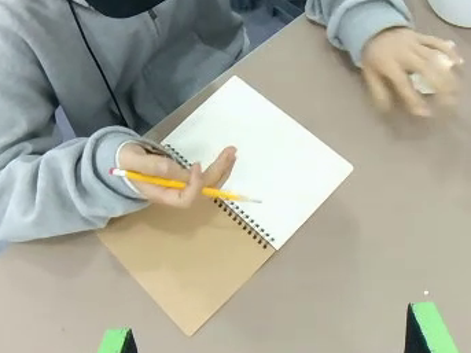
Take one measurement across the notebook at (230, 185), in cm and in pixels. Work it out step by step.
Actual size ≈ 27.9 cm
Edge pixels: (136, 279), (295, 121)
Apparent size = √((295 - 136)² + (279 - 121)²) = 224 px
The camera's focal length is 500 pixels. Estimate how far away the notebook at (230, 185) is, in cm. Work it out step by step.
Distance = focal length × actual size / apparent size = 500 × 27.9 / 224 = 62.3 cm
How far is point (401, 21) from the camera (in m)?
0.576
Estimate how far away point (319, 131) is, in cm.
62.0
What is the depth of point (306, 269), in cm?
55.7
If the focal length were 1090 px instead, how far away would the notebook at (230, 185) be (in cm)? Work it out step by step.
Distance = focal length × actual size / apparent size = 1090 × 27.9 / 224 = 135.8 cm
